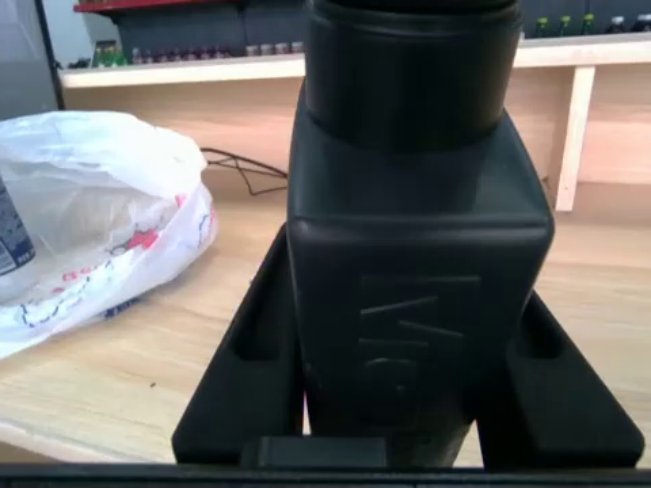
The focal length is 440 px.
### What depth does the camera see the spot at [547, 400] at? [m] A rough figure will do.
about 0.07 m

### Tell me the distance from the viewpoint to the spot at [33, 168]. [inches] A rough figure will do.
about 19 in

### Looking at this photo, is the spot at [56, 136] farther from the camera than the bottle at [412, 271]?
yes

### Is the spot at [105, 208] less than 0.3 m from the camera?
no

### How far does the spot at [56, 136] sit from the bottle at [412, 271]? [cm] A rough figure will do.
about 54 cm

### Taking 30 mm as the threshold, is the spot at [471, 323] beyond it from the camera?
yes

